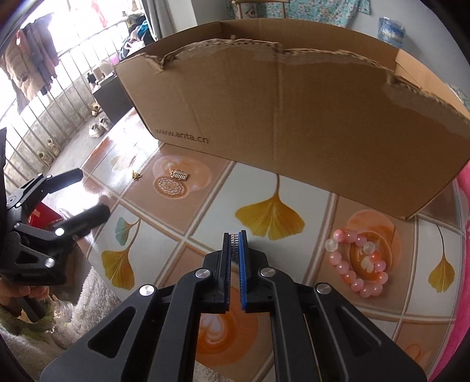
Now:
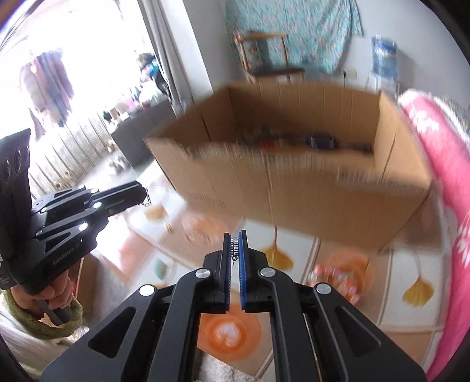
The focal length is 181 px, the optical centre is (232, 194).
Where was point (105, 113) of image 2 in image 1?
[89, 75]
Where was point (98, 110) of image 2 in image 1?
[83, 73]
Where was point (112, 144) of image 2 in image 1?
[96, 107]
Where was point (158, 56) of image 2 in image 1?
[148, 14]
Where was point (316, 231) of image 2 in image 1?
[332, 185]
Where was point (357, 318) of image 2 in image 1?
on the gripper
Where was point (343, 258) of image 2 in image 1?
[367, 221]
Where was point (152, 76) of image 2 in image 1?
[141, 36]
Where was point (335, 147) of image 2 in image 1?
hidden
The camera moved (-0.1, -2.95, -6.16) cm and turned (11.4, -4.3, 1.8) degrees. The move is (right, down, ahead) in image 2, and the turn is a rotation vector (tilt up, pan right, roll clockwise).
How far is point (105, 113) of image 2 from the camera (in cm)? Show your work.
Match in image 1: (89, 75)
Lens distortion: too large to triangulate
Estimated depth ≈ 139.7 cm
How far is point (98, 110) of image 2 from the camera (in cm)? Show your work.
Match in image 1: (83, 73)
Lens distortion: too large to triangulate
Estimated depth ≈ 166.2 cm
